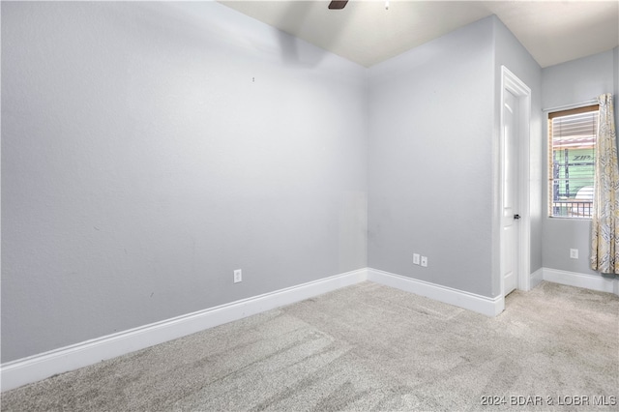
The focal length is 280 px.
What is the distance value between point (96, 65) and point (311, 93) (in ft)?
6.15

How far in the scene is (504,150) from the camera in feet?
9.32

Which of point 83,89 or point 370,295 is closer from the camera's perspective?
point 83,89

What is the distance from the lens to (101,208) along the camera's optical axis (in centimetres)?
186

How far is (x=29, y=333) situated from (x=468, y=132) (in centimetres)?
364

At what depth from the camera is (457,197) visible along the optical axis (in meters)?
2.79

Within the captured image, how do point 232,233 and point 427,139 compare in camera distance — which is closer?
point 232,233

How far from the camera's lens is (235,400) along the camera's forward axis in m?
1.50

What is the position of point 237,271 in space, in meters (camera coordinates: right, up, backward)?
(-0.64, -0.58, -2.50)

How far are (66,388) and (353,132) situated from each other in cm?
331

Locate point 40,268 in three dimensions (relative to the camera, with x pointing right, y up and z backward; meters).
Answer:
(-1.61, -0.37, -1.68)

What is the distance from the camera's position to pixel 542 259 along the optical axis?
367 centimetres

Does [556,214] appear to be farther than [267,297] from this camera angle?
Yes

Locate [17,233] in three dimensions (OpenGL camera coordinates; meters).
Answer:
(-1.68, -0.16, -1.62)

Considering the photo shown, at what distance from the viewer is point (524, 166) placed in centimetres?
320

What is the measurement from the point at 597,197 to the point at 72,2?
5.04 metres

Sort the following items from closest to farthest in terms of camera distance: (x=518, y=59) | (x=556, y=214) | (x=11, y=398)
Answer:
(x=11, y=398) < (x=518, y=59) < (x=556, y=214)

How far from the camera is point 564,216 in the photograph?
3.54 meters

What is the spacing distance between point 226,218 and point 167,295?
2.43ft

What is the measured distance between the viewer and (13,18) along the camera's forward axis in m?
1.59

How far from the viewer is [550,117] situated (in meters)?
3.60

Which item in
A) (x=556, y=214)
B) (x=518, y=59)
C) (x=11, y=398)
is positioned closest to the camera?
(x=11, y=398)

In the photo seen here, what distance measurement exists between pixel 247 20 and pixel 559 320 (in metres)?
3.81
